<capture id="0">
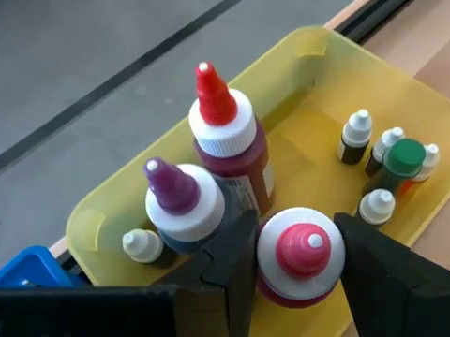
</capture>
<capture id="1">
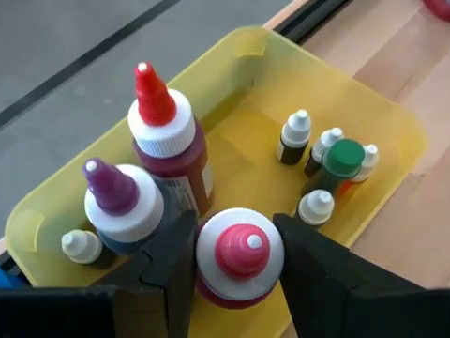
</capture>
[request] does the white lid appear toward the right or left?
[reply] left
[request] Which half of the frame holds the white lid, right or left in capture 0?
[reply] left
